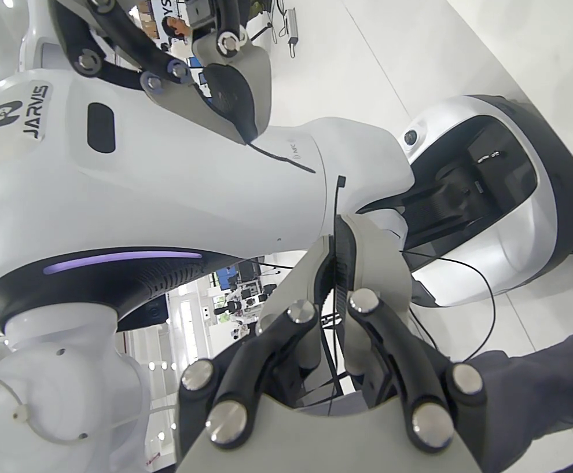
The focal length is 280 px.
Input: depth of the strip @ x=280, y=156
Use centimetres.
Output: 39.1 centimetres
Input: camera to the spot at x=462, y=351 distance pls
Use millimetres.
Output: 1168 millimetres
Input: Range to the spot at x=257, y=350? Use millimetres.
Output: 76 millimetres
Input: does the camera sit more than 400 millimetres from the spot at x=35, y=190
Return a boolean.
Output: false
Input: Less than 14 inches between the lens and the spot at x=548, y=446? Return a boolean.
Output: false
